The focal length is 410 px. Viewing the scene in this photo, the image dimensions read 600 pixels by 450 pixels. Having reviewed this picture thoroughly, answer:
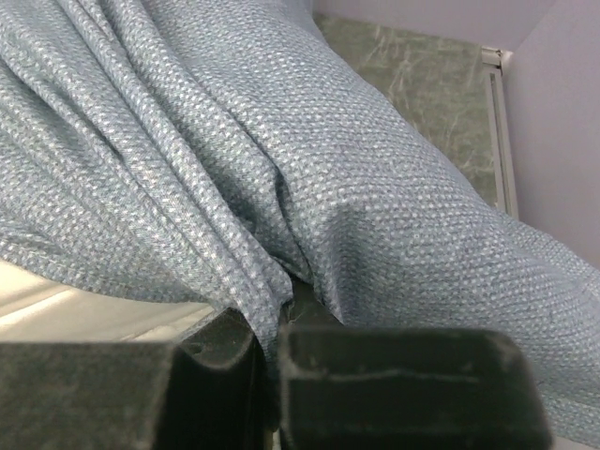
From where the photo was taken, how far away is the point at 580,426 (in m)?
0.128

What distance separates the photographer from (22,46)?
10.8cm

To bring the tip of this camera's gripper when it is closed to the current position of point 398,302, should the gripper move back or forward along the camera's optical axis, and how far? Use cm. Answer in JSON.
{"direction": "back", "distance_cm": 3.5}

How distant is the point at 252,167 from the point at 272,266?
0.083 feet

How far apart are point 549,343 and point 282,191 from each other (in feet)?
0.286

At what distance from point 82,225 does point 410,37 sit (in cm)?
61.3

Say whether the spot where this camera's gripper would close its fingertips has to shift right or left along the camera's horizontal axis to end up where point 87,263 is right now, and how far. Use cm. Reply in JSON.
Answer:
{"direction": "left", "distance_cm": 5.5}

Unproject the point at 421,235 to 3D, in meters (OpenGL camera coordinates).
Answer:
(0.031, -0.003, -0.104)

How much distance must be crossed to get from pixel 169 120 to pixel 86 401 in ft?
0.274

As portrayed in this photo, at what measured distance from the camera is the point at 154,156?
10.2cm

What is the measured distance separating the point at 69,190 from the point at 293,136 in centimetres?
6.0

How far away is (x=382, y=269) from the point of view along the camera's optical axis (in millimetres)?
109

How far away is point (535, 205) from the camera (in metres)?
0.539

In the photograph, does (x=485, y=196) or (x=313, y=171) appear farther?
(x=485, y=196)

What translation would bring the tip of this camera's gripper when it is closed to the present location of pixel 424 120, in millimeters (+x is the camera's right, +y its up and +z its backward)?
(176, 162, -408)

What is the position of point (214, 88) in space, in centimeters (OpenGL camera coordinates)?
(-2.3, 3.6, -10.8)

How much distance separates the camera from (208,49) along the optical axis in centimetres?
11.6

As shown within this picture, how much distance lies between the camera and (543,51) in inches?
22.18

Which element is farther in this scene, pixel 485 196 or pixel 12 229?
pixel 485 196

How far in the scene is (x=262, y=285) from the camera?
0.097 m

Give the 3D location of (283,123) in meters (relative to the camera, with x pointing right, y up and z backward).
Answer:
(-0.004, 0.026, -0.104)

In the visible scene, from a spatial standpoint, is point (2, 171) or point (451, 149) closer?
point (2, 171)

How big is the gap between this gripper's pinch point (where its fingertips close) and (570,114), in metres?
0.513

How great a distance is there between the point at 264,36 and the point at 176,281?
7.4 cm

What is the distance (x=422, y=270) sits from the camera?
0.352ft
